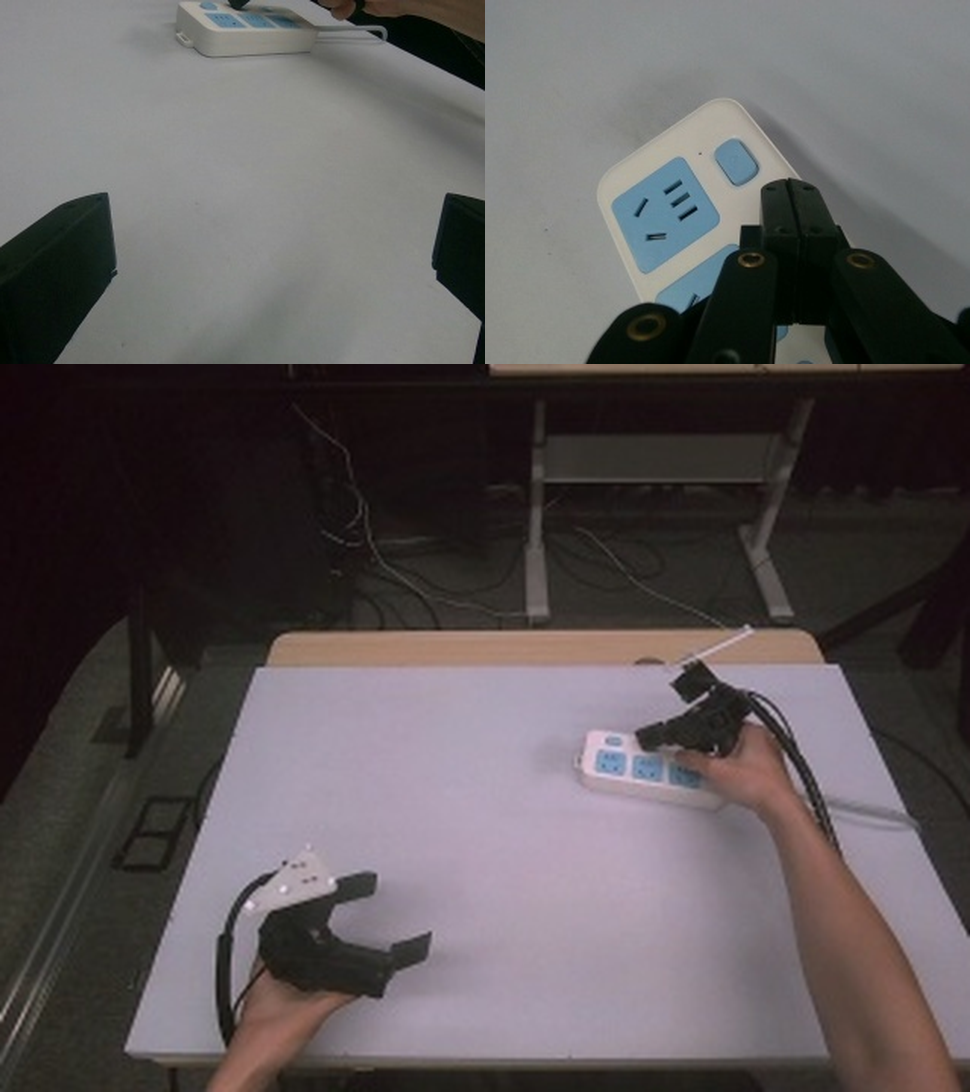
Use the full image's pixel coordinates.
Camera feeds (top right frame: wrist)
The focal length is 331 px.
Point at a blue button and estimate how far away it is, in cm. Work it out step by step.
Location: (735, 161)
Edges: (723, 170), (750, 152)
Apparent span = sqrt((750 - 723)^2 + (170 - 152)^2) = 32 px
True span ≈ 1.2 cm
Distance = focal length * true span / apparent span = 331 * 1.2 / 32 = 12.4 cm
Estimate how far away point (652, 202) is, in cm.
12.5
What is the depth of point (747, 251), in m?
0.075
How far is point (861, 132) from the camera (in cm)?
14.8
